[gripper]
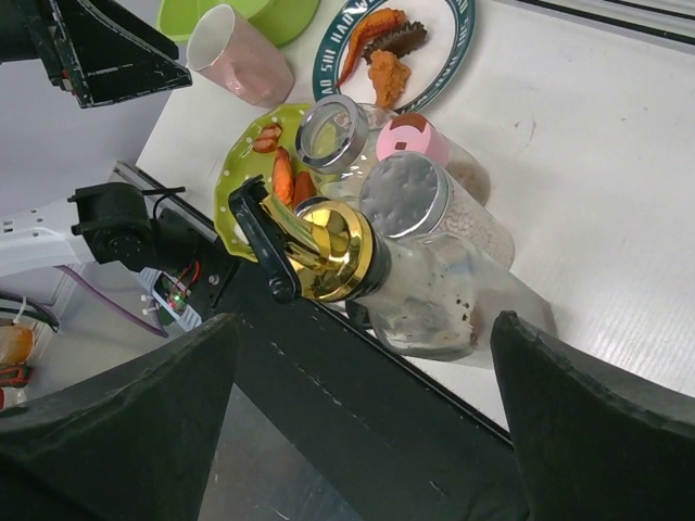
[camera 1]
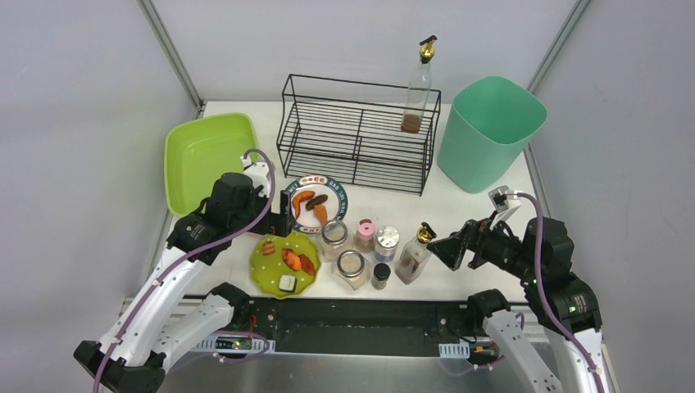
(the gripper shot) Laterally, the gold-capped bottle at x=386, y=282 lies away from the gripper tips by 0.7 cm right.
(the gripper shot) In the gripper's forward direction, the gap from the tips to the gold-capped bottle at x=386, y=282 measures 2.5 cm.
